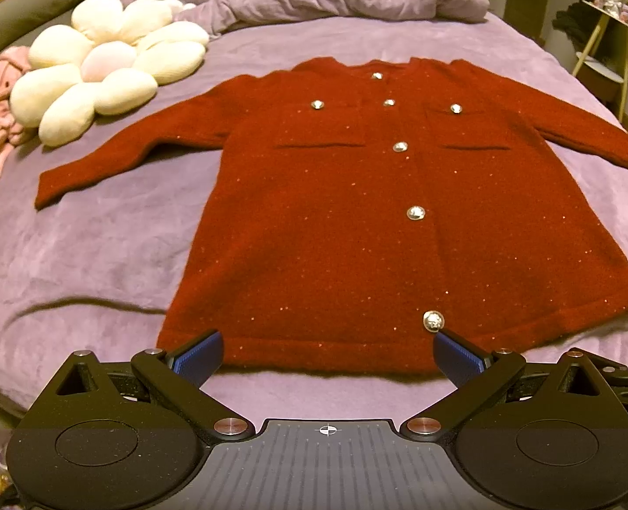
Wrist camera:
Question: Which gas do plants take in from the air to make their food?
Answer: carbon dioxide

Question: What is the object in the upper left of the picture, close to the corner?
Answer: a flower-shaped cushion

Question: How much is the distance from the surface at (379,255) to the bed at (85,247)?
Answer: About 13.8 inches, straight-line.

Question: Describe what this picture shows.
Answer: A red long-sleeved garment with shiny buttons lies spread out on a purple bed cover, with a plush cushion behind it and a robot gripper in the foreground.

